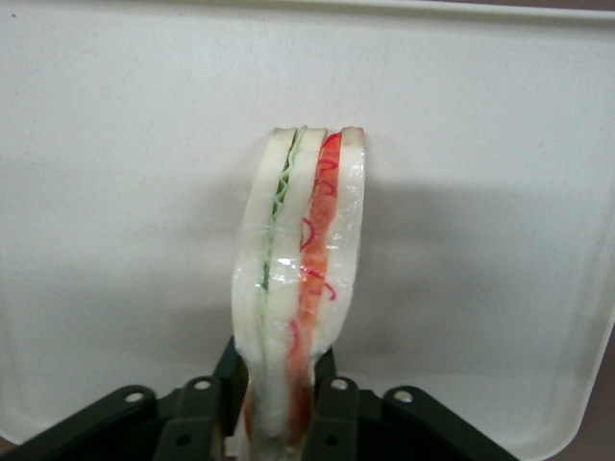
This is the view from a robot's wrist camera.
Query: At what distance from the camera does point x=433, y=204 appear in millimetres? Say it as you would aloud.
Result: two hundred two millimetres
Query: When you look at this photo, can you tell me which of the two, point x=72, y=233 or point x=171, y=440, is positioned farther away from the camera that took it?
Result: point x=72, y=233
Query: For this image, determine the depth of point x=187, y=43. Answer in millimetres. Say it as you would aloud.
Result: one hundred seventy-nine millimetres
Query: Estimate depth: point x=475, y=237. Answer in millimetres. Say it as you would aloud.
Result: two hundred seven millimetres
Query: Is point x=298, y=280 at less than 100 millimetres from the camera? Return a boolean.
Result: false
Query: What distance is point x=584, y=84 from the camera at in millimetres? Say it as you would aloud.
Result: one hundred eighty-five millimetres
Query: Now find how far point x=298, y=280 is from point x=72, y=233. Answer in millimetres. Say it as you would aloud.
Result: one hundred fifty-one millimetres
